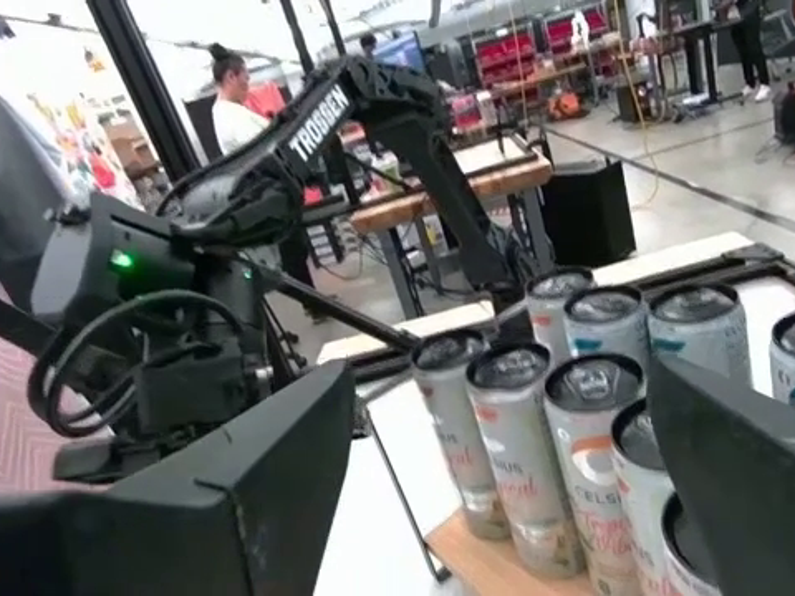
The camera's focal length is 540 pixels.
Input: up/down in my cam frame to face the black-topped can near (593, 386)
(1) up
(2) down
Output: 2
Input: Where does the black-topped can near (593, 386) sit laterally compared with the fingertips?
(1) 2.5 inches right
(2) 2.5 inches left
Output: 1
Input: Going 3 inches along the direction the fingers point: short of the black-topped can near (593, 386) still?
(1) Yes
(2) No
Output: 1
